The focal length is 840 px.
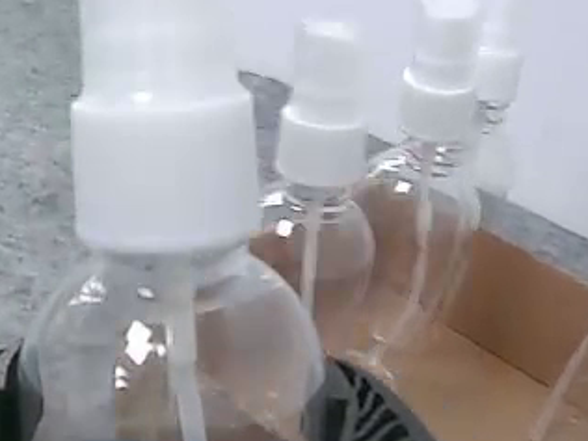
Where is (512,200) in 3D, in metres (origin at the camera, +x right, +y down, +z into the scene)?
(0.124, -0.012, 0.499)

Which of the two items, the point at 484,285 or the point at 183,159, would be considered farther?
the point at 484,285

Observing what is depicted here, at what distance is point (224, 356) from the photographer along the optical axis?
11.3 cm

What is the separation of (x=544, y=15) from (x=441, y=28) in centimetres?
23.9

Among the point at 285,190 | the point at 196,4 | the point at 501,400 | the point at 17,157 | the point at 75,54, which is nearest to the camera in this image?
the point at 196,4

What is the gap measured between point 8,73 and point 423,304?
0.299m

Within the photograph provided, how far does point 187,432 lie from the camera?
113 millimetres

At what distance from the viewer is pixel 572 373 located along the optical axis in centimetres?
32.5

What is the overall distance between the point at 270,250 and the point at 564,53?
27.9 centimetres

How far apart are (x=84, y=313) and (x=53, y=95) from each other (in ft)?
1.264

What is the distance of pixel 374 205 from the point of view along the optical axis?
28.1cm

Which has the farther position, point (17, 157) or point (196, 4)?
point (17, 157)

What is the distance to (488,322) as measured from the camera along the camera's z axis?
362 millimetres

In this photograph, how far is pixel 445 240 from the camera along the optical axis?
0.288 m

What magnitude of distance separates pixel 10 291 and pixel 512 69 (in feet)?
0.669

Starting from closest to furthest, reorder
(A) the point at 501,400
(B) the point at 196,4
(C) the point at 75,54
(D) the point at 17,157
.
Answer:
(B) the point at 196,4 < (A) the point at 501,400 < (D) the point at 17,157 < (C) the point at 75,54

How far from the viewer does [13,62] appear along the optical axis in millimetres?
497

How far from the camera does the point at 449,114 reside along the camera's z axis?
25.3 centimetres

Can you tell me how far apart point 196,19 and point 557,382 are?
285 mm

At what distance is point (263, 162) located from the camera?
465 mm

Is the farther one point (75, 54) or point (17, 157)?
point (75, 54)

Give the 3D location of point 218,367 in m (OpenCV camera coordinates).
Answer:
(-0.010, 0.020, 0.113)

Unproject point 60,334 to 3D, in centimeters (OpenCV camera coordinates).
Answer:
(-3.3, 1.6, 11.5)
